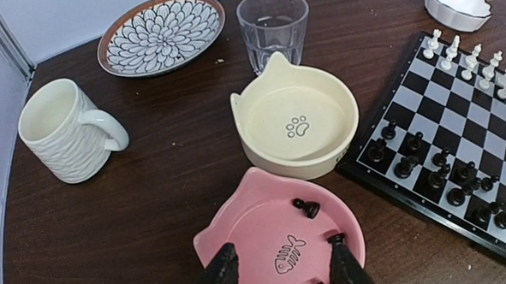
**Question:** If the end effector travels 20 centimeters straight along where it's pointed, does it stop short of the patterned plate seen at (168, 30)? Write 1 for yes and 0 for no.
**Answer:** 1

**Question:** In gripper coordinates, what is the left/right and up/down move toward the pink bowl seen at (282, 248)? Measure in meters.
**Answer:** To center the pink bowl seen at (282, 248) on the tool axis, the gripper moves 0.001 meters to the left and 0.123 meters down.

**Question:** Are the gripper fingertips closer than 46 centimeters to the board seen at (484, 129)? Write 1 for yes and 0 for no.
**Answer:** 1

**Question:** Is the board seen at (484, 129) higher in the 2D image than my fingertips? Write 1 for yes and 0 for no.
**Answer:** 1.

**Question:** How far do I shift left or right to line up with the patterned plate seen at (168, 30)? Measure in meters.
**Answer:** 0.193 meters to the left to line up with the patterned plate seen at (168, 30).

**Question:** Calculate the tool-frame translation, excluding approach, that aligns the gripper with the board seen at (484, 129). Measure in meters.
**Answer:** The sideways and vertical offset from the gripper's axis to the board seen at (484, 129) is 0.245 meters to the right and 0.059 meters down.

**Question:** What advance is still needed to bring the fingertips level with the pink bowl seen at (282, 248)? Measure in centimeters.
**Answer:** Around 10.0 centimeters to go.

